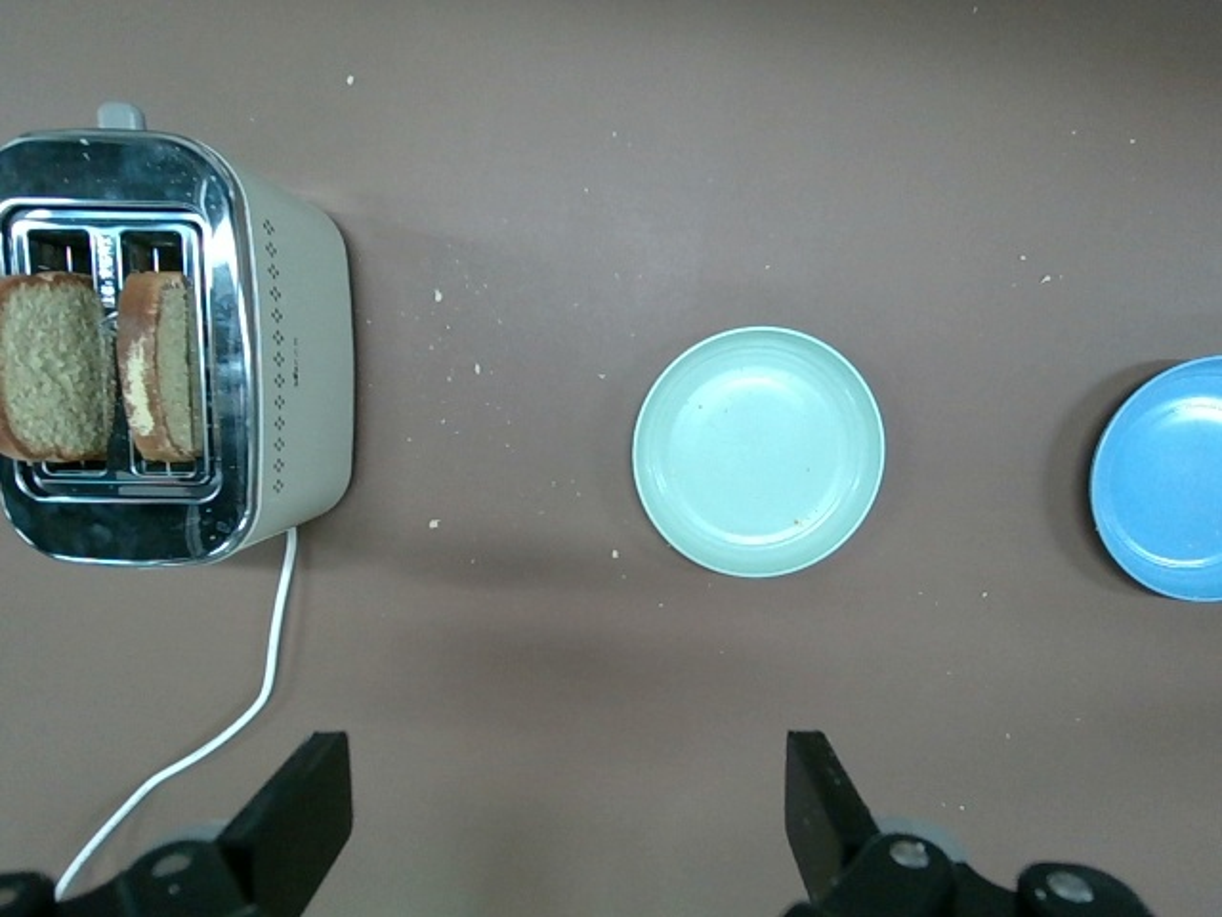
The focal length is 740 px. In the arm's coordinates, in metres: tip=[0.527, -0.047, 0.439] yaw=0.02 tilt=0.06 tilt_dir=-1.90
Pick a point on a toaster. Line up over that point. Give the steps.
Toaster: pixel (121, 199)
Spot straight below the gripper: (616, 464)
Offset right in the picture ≈ -0.266 m
Offset up in the picture ≈ 0.178 m
Picture right, in the arm's axes = (cos(yaw), sin(yaw)) = (cos(0.02), sin(0.02)) = (1.000, 0.020)
Picture up, in the arm's axes = (-sin(yaw), cos(yaw)) = (-0.020, 1.000)
Move = offset right · picture right + offset up · picture up = -0.266 · (1.000, 0.020) + 0.178 · (-0.020, 1.000) = (-0.270, 0.173) m
Goal = tip + move = (0.527, -0.047) + (-0.270, 0.173) = (0.257, 0.126) m
Length of the move = √((-0.270)² + 0.173²) = 0.321 m
Already lined up (within 0.02 m)? 0.321 ≥ 0.02, so no
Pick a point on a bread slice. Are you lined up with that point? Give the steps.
Bread slice: pixel (58, 358)
Spot straight below the gripper: (616, 464)
Offset right in the picture ≈ -0.306 m
Offset up in the picture ≈ 0.092 m
Picture right, in the arm's axes = (cos(yaw), sin(yaw)) = (cos(0.02), sin(0.02)) = (1.000, 0.020)
Picture up, in the arm's axes = (-sin(yaw), cos(yaw)) = (-0.020, 1.000)
Move = offset right · picture right + offset up · picture up = -0.306 · (1.000, 0.020) + 0.092 · (-0.020, 1.000) = (-0.308, 0.086) m
Goal = tip + move = (0.527, -0.047) + (-0.308, 0.086) = (0.219, 0.039) m
Length of the move = √((-0.308)² + 0.086²) = 0.320 m
Lined up (within 0.02 m)? 0.320 ≥ 0.02, so no
